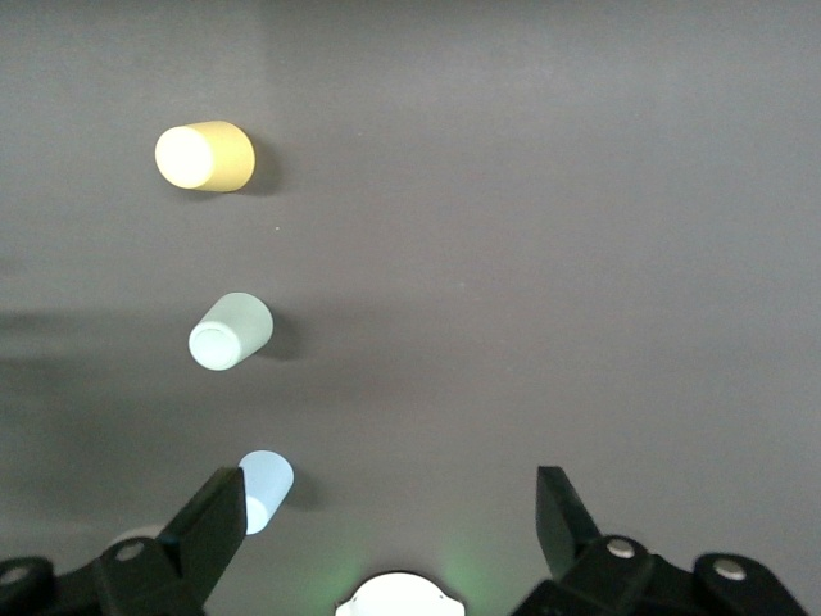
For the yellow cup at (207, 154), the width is 3 inches.
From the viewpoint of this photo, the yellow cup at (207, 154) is 18 inches away.
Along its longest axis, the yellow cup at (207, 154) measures 4 inches.
